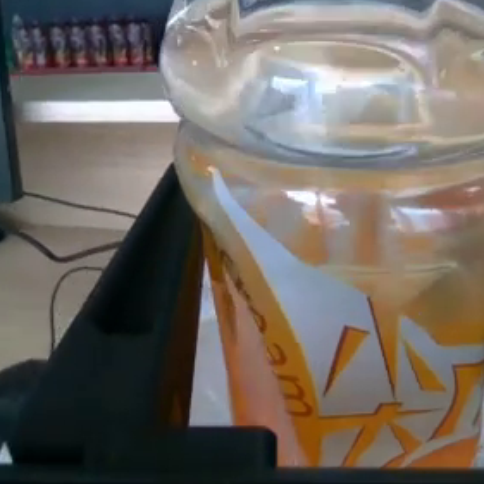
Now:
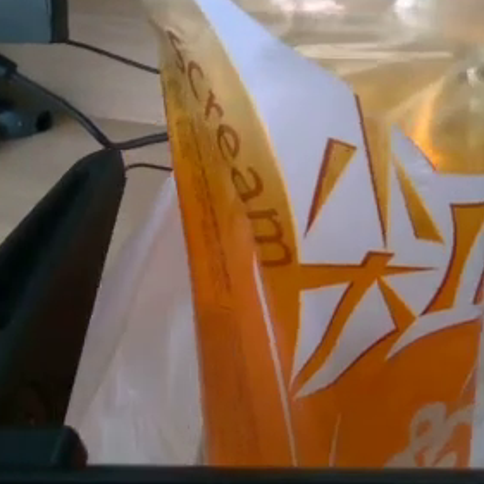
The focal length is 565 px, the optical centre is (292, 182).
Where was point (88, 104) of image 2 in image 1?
[32, 216]
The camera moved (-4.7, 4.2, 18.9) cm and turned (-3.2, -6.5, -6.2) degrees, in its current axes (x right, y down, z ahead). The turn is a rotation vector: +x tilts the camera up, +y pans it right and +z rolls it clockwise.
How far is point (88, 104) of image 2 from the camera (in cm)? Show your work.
In image 1: (32, 216)
Lens distortion: small
Without the rotation = (32, 216) rotated by (3.2, 6.5, 6.2) degrees = (106, 160)
Shift in y = 160 - 104 = 56 px
Pixels from centre = 160 - 182 = -22 px
Depth = (focal length * move down - pixels from centre * move ahead) / shift = (565 * 4.2 - (-22) * 18.9) / 56 = (2373 - (-415.8)) / 56 = 2788.8 / 56 = 49.8 cm
